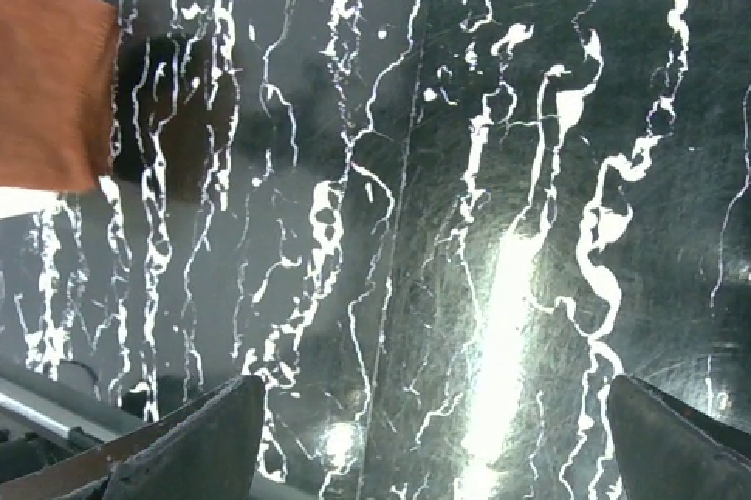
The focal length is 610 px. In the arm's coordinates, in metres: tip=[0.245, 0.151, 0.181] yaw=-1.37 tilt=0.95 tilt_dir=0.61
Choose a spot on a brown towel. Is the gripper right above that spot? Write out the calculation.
Brown towel: pixel (27, 56)
Going straight down, the gripper lands at: (606, 339)
Offset right in the picture ≈ -0.366 m
Offset up in the picture ≈ 0.185 m
Picture right, in the arm's axes = (cos(yaw), sin(yaw)) = (cos(-1.37), sin(-1.37)) = (0.199, -0.980)
Picture up, in the arm's axes = (-sin(yaw), cos(yaw)) = (0.980, 0.199)
Move = offset right · picture right + offset up · picture up = -0.366 · (0.199, -0.980) + 0.185 · (0.980, 0.199) = (0.108, 0.395) m
New position = tip + move = (0.245, 0.151) + (0.108, 0.395) = (0.353, 0.546) m
Distance to move = √(0.108² + 0.395²) = 0.409 m
Lined up (within 0.02 m)? 0.409 ≥ 0.02, so no
